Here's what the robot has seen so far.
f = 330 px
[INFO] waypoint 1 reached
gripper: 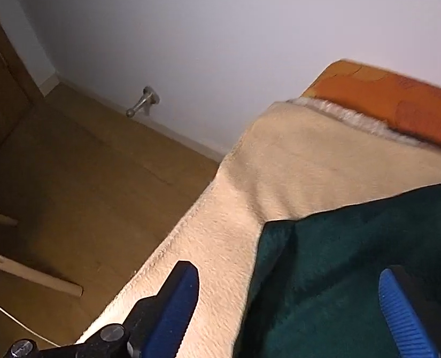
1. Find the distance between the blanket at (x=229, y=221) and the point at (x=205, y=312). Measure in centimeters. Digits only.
6.1
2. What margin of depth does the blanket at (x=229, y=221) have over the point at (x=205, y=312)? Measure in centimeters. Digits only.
3.1
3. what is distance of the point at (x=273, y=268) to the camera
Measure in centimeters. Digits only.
16.9
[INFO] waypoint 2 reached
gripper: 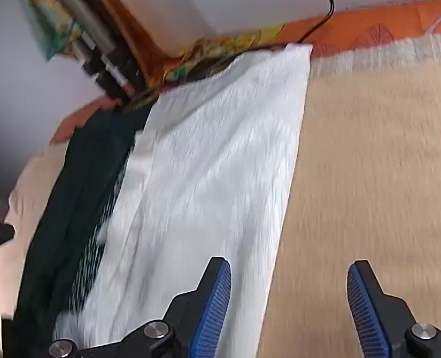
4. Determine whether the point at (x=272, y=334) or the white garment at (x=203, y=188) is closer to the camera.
point at (x=272, y=334)
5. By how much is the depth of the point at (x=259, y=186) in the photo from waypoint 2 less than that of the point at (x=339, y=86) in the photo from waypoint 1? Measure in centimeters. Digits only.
8.4
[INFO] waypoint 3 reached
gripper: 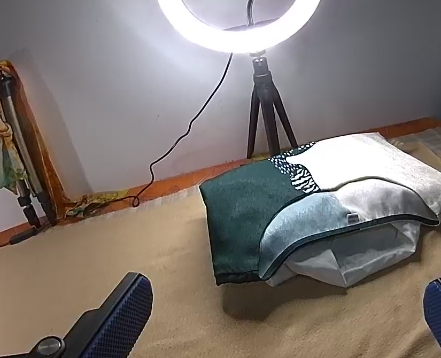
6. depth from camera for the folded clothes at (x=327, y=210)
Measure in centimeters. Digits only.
35.4
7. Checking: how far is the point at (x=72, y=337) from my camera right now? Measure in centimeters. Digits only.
7.6
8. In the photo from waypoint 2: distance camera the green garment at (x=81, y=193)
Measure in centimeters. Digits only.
31.7
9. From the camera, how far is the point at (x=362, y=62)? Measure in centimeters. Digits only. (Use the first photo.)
32.1
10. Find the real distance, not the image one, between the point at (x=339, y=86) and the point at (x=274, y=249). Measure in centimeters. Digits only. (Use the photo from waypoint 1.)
17.3
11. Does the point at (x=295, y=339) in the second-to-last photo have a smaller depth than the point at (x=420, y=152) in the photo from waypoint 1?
yes
